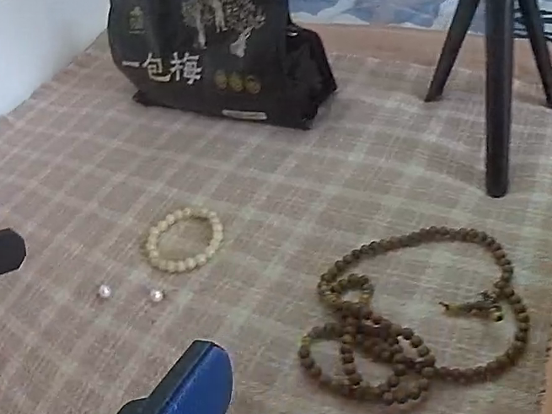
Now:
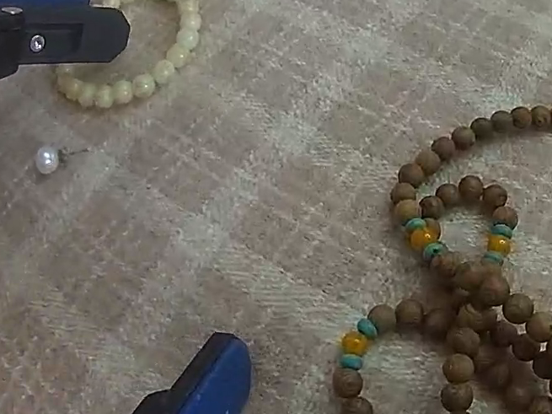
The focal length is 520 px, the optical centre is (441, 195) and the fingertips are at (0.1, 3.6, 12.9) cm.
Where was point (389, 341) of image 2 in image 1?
[320, 341]
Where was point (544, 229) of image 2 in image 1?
[389, 291]
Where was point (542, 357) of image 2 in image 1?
[383, 333]
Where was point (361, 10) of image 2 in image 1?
[299, 211]
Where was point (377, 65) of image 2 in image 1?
[309, 235]
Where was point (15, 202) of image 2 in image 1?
[140, 316]
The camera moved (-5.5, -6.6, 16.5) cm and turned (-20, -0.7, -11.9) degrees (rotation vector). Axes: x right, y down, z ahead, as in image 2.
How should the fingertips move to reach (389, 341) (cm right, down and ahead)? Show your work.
Match in image 1: (320, 341)
Lens distortion: small
Corrected for the turn = (320, 341) rotated by (20, 0.7, 11.9) degrees = (322, 130)
Parallax in y = 130 - 341 = -211 px
Pixels from centre = 130 - 195 = -65 px
Depth = (focal length * move down - pixels from centre * move ahead) / parallax = (520 * (-6.6) - (-65) * 16.5) / (-211) = (-3432 - (-1072.5)) / (-211) = -2359.5 / (-211) = 11.2 cm
Right of the camera ~ -1.2 cm
Down from the camera ~ 3.3 cm
Offset = (right, down, depth) - fingertips = (-1.2, 3.3, 11.2) - (0.1, 3.6, 12.9) = (-1.3, -0.3, -1.7) cm
If I closed now, would that point be between the fingertips? yes
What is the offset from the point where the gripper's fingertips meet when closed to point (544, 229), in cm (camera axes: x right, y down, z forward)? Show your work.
Match in image 1: (389, 291)
Lens distortion: small
Corrected for the turn = (389, 291) rotated by (20, 0.7, 11.9) degrees = (396, 97)
Parallax in x = 396 - 544 = -148 px
Pixels from centre = 396 - 441 = -45 px
Depth = (focal length * move right - pixels from centre * move ahead) / parallax = (520 * (-5.5) - (-45) * 16.5) / (-148) = (-2860 - (-742.5)) / (-148) = -2117.5 / (-148) = 14.3 cm
Right of the camera = (x - centre x) * depth / focal length = (544 - 441) * 14.3 / 520 = 2.8 cm
Down from the camera = (y - centre y) * depth / focal length = (229 - 195) * 14.3 / 520 = 0.9 cm
Offset = (right, down, depth) - fingertips = (2.8, 0.9, 14.3) - (0.1, 3.6, 12.9) = (2.7, -2.7, 1.4) cm
If I closed now, would that point be between the fingertips? no
